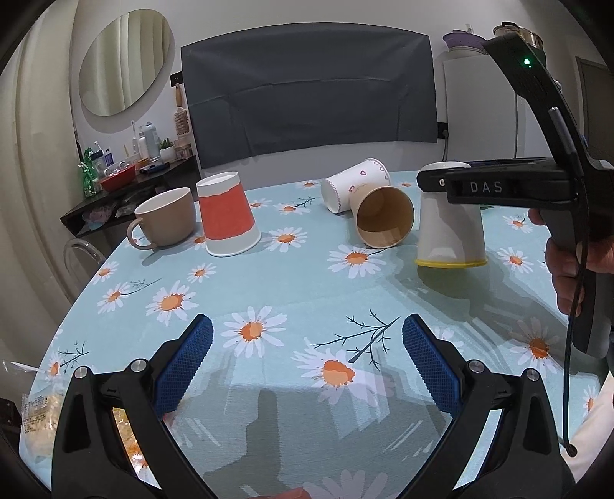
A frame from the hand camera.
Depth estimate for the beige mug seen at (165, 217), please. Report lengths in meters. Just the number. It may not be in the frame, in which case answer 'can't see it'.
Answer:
0.289
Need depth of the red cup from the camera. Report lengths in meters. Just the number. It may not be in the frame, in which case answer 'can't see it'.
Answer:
0.263
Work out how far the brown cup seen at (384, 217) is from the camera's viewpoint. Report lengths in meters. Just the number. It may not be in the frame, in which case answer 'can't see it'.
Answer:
0.300
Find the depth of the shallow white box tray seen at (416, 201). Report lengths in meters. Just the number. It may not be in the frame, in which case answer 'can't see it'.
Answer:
can't see it
